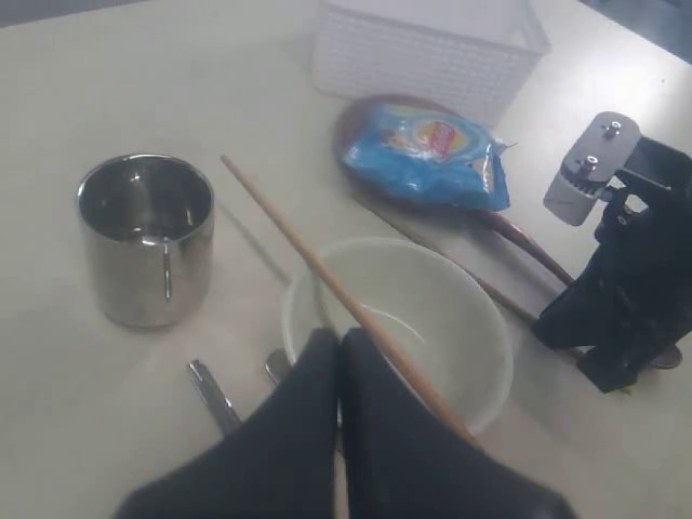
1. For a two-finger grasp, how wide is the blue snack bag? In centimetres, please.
about 12.4 cm
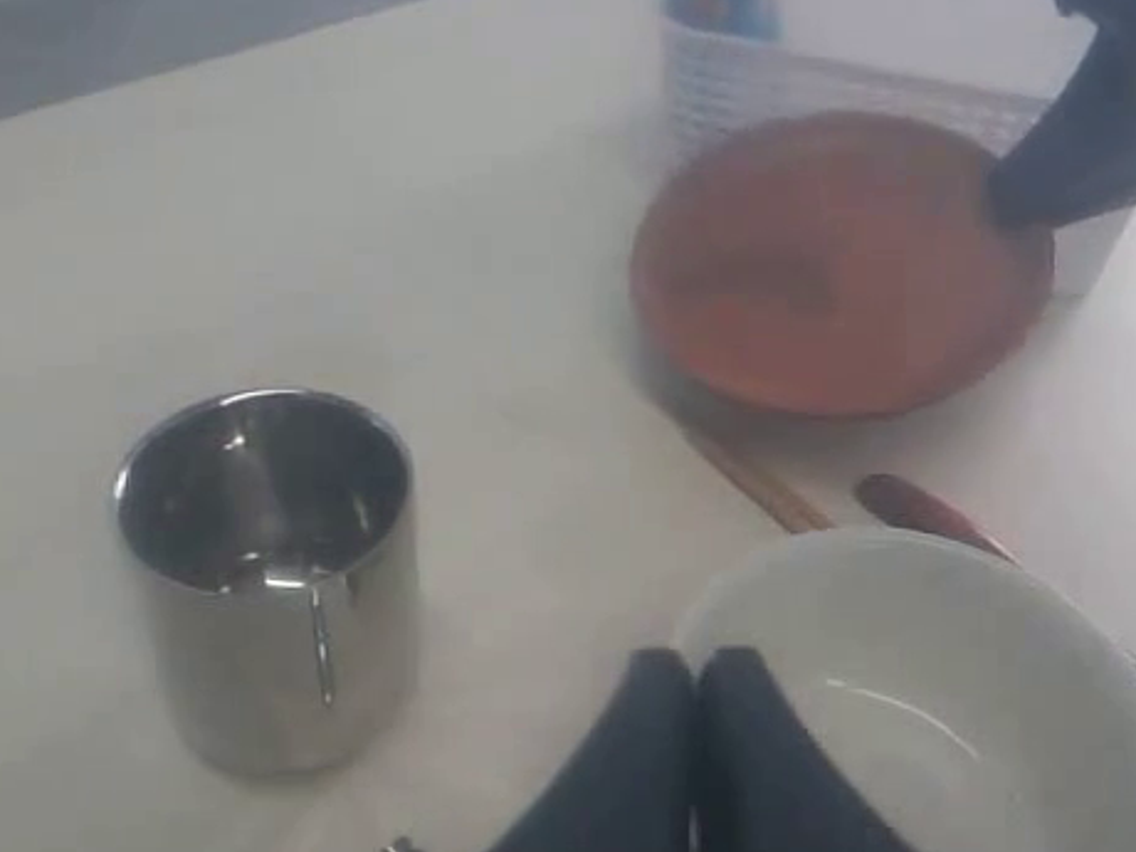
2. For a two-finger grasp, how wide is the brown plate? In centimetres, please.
about 15.0 cm
